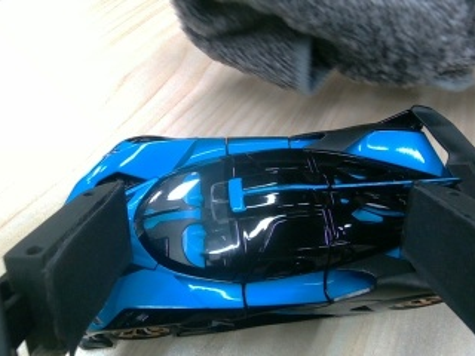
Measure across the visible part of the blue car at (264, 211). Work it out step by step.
True size ≈ 6.4 cm
Edges: (255, 138), (278, 322)
Size in pixels = sqrt((278 - 255)^2 + (322 - 138)^2) = 185 px
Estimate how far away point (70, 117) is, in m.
0.157
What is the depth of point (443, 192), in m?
0.078
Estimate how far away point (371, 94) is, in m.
0.180
